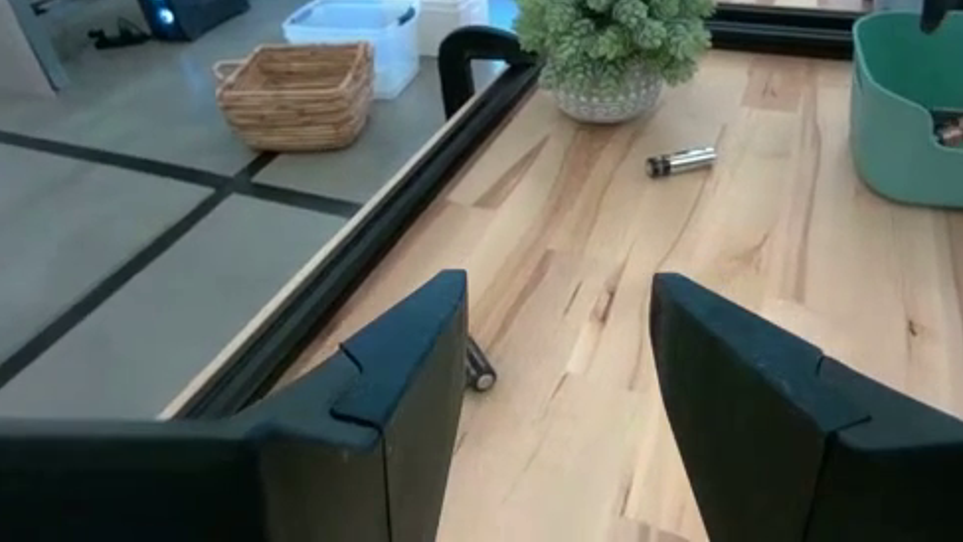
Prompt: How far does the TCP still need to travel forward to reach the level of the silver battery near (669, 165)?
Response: Approximately 34.1cm

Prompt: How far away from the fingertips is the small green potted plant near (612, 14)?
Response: Approximately 37.2cm

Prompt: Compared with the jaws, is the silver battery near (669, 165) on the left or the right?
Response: Right

